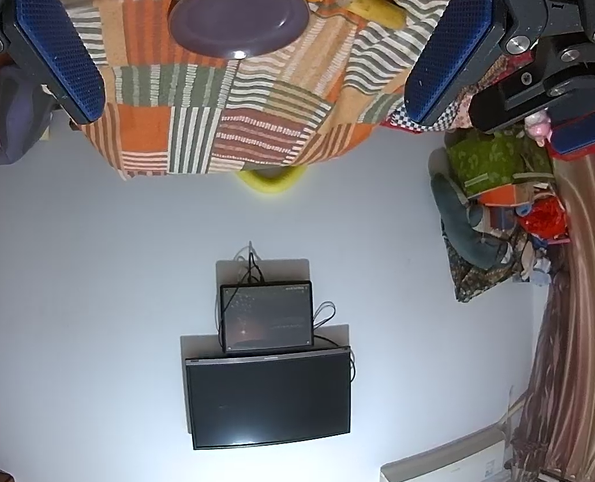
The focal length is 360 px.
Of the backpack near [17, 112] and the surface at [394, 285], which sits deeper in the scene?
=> surface at [394, 285]
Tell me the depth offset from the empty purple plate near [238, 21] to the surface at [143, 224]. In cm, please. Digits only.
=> 102
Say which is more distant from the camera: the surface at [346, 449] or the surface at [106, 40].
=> surface at [346, 449]
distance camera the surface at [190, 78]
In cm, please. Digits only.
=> 57
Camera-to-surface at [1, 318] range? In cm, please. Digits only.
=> 122
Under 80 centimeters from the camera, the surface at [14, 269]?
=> nope
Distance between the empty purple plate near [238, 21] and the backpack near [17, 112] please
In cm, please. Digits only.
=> 127
